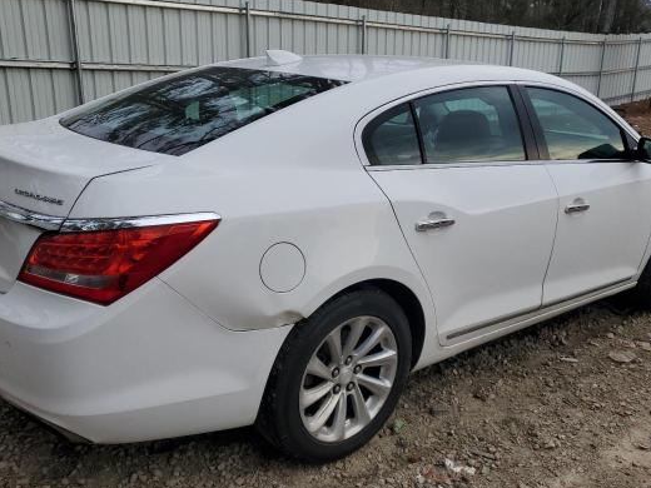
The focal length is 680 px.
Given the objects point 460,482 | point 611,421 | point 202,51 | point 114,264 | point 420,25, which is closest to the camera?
point 114,264

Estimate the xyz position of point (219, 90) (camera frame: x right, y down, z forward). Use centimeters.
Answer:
(-48, -69, 303)

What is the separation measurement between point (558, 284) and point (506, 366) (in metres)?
0.54

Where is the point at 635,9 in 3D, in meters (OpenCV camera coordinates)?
(13.99, -10.60, 30.54)

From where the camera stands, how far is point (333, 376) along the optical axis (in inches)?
104

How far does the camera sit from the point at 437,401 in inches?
131

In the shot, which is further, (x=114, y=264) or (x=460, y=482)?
(x=460, y=482)

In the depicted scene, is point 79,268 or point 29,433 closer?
point 79,268

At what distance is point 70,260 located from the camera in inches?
82.2

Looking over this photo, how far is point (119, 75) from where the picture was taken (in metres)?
8.86

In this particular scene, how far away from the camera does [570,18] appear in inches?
1120

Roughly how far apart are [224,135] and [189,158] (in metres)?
0.19

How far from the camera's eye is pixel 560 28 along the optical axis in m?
27.4

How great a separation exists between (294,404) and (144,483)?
67 cm

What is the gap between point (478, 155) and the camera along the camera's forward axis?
3166mm

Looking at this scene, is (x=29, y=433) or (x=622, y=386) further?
(x=622, y=386)

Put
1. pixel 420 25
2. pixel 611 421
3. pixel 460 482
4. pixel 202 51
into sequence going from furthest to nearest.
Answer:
pixel 420 25 → pixel 202 51 → pixel 611 421 → pixel 460 482

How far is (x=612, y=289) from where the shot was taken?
4.01 m

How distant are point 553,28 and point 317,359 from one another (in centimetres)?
2790

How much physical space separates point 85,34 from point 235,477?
7.19 metres

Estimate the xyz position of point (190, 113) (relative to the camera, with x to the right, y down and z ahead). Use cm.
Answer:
(-56, -54, 279)

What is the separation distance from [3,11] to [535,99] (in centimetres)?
652

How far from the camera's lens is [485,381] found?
11.6ft
